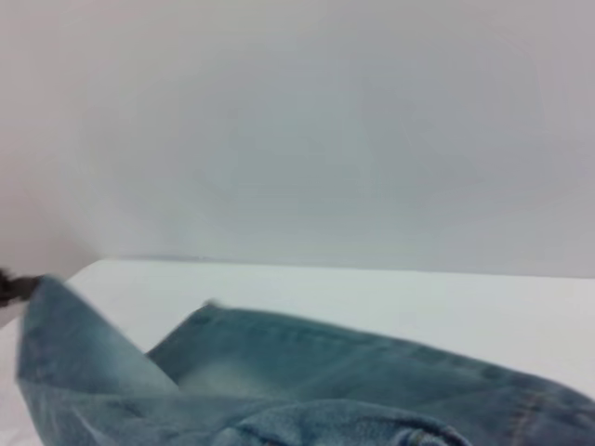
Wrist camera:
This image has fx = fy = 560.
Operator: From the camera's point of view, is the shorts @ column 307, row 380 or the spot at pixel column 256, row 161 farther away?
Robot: The spot at pixel column 256, row 161, I'd say.
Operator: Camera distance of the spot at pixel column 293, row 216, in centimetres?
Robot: I'd estimate 56.5 centimetres.
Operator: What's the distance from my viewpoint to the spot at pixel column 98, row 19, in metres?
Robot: 0.566 metres from the camera.
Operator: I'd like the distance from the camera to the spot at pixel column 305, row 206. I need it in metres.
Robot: Roughly 0.546 metres from the viewpoint.
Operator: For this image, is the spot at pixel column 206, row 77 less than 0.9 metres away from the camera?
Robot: yes
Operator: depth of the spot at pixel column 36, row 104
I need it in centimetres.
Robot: Its depth is about 71.9 centimetres.
